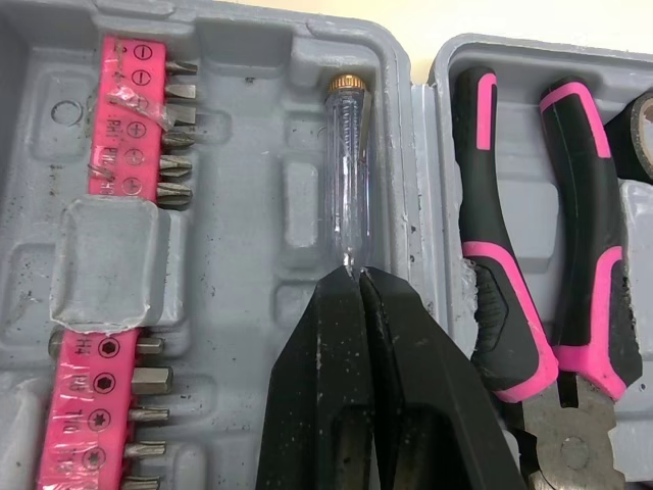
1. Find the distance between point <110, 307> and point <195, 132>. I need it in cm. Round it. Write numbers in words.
six centimetres
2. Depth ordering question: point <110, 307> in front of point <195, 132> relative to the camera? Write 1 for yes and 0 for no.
1
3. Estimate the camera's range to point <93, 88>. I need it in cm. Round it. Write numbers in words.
twelve centimetres
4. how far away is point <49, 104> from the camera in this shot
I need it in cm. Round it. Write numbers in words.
eleven centimetres
